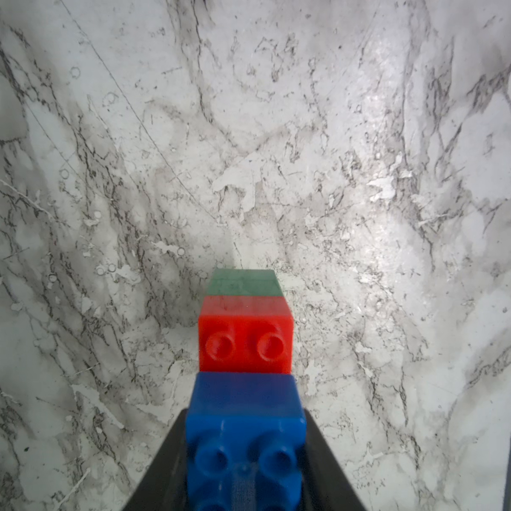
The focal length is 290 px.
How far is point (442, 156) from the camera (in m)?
0.17
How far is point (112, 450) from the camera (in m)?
0.21
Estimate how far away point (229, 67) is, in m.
0.16
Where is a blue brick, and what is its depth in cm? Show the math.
Location: (245, 423)
Edges: (186, 441), (304, 441)
Apparent size = 304 - 186 = 118 px
True size ≈ 3.0 cm
Depth = focal length * true size / apparent size = 290 * 3.0 / 118 = 7.4 cm
